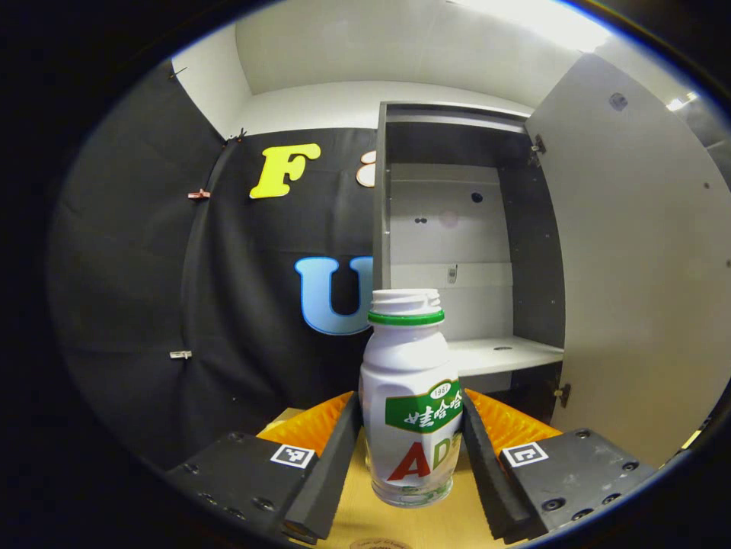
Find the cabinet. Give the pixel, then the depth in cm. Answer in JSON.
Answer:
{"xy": [454, 252], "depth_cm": 66.2}

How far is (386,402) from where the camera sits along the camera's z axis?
0.332ft

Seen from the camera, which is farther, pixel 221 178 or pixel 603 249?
pixel 221 178

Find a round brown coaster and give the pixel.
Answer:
(378, 543)

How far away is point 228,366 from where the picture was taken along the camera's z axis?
2.605ft

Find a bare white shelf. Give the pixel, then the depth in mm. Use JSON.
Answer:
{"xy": [500, 354], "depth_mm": 407}

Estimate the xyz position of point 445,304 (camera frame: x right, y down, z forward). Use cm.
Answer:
(22.2, 9.6, 64.6)

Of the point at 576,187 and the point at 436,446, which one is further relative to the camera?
the point at 576,187

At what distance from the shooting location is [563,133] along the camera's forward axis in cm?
27.5

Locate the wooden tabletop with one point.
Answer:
(355, 518)

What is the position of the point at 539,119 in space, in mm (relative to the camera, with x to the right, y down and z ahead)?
(374, -415, 339)

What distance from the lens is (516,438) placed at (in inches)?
2.61

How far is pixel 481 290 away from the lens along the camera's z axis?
2.098 feet

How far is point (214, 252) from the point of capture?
0.875 meters

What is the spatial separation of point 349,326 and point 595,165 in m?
0.844

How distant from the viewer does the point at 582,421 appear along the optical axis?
0.711ft

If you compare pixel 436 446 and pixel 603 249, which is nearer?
pixel 436 446

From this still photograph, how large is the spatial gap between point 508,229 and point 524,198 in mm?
147

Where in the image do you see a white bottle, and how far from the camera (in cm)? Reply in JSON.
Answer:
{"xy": [409, 404], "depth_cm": 9.6}

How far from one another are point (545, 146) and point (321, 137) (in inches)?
38.13

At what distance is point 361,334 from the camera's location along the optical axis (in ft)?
2.689

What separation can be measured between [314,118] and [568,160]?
1215 mm
